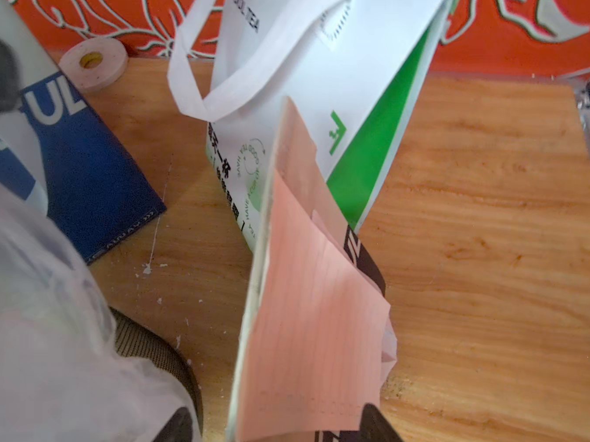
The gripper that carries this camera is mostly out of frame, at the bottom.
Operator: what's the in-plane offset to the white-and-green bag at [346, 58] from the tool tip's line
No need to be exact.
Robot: right by 0.04 meters / up by 0.11 meters
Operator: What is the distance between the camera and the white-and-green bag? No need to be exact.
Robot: 0.17 meters
